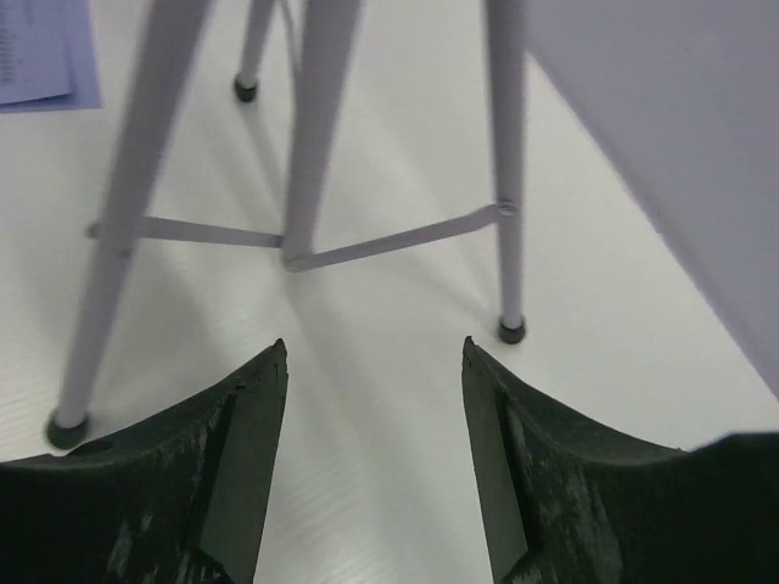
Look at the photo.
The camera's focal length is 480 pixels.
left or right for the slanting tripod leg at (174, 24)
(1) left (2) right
1
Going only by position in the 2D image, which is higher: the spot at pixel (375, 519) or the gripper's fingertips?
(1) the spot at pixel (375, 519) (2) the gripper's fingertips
2
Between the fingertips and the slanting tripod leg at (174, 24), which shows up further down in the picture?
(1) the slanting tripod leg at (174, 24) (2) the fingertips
2
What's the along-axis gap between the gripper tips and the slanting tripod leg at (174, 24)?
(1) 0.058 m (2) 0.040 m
2
